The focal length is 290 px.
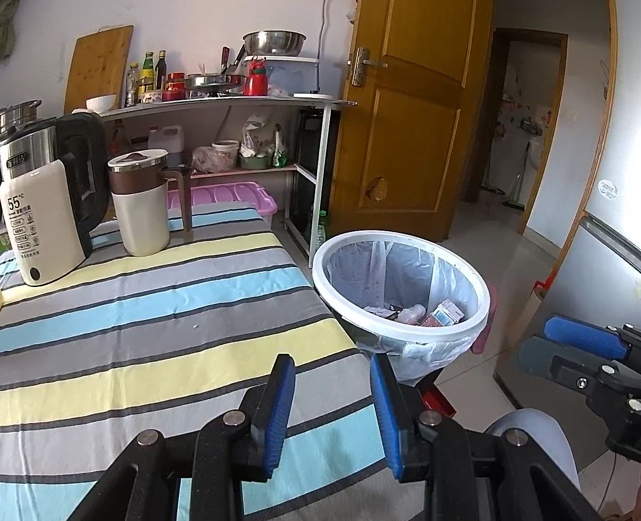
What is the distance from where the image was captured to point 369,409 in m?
0.206

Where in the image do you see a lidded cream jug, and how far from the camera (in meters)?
(143, 202), 0.328 meters

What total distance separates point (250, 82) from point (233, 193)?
1.516 ft

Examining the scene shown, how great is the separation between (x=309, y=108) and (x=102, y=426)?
4.885 ft

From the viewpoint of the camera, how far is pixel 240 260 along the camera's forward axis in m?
0.376

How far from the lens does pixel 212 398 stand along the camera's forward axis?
19.9 centimetres

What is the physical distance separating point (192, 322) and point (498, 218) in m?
2.953

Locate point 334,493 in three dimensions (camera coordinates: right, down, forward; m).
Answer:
(0.007, 0.148, 0.144)

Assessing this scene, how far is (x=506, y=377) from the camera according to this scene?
0.792 m

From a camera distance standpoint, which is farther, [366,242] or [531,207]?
[531,207]

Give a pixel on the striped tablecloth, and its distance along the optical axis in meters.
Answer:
[147, 334], 0.246 meters

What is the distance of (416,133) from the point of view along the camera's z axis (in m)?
1.292

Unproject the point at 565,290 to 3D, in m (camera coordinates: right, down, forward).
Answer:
(0.655, 0.064, 0.581)

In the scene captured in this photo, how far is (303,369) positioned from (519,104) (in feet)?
12.442

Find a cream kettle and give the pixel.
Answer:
(45,219)

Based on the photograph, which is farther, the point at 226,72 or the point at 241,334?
the point at 226,72

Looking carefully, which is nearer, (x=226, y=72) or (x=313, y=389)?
(x=313, y=389)

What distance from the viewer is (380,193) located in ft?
4.616

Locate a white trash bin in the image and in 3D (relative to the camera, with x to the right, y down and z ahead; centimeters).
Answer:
(477, 322), at (17.9, 6.8, 29.5)

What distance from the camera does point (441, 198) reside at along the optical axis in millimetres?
1566

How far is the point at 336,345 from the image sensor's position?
26.5cm
